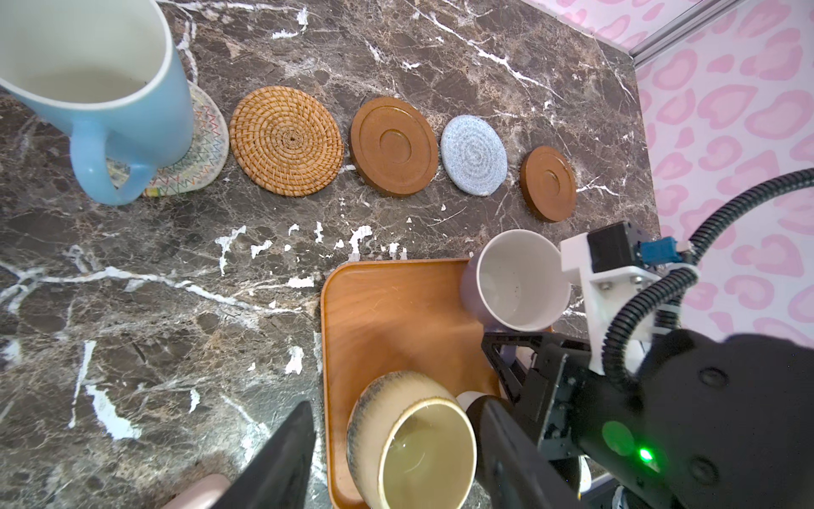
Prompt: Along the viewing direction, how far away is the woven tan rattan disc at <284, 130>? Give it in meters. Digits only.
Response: 0.284

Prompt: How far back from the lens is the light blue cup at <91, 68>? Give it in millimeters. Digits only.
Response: 198

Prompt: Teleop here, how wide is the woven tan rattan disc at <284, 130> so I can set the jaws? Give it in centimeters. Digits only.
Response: 10.4

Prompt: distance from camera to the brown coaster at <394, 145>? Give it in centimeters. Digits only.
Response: 33.2

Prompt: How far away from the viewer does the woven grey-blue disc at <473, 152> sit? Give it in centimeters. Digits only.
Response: 38.0

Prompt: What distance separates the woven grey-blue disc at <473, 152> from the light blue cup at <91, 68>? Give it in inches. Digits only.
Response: 14.3

